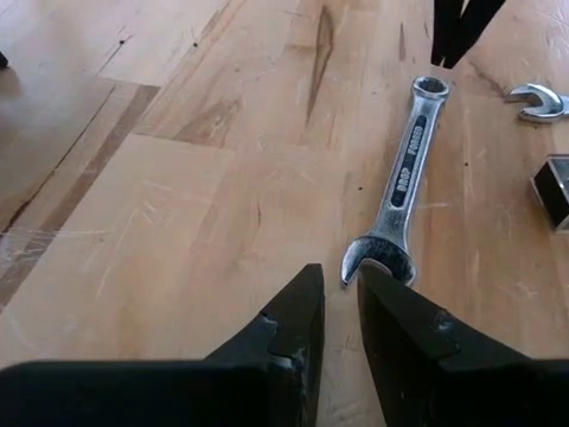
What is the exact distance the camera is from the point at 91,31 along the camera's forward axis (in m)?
0.21

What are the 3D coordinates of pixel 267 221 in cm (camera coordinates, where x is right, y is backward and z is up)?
(-0.6, -13.5, -0.3)

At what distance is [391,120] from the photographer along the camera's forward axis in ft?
0.54

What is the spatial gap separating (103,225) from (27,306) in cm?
3.3

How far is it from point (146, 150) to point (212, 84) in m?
0.05

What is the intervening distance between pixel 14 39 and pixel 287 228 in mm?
186

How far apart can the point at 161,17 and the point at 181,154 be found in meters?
0.11

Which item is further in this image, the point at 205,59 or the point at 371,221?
the point at 205,59

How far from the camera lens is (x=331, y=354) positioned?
0.11 m

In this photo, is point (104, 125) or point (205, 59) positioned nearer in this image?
point (104, 125)

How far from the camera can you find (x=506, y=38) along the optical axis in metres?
0.20

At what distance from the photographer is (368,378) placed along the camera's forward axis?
0.10 m

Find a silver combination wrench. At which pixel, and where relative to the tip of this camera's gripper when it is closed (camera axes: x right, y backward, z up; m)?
(407, 166), offset (0.030, -0.035, 0.038)

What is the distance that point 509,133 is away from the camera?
15.7cm

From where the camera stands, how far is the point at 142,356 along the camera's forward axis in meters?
0.11

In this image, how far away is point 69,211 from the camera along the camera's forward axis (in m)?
0.14

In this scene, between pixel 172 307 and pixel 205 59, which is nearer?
pixel 172 307

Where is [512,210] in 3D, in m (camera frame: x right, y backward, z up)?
(0.083, -0.134, 0.001)
